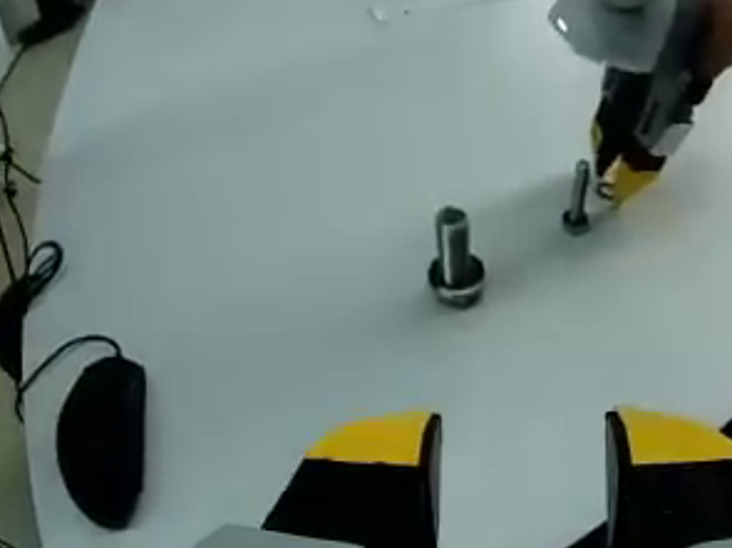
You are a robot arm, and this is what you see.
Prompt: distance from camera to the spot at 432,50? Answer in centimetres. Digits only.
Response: 56.7

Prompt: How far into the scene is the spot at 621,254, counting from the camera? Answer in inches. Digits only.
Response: 13.4

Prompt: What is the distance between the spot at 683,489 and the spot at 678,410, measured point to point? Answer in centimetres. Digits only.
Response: 23.5

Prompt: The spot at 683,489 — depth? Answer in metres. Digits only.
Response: 0.069

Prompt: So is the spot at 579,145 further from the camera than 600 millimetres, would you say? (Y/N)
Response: N.

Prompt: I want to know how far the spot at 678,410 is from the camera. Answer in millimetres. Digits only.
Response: 261

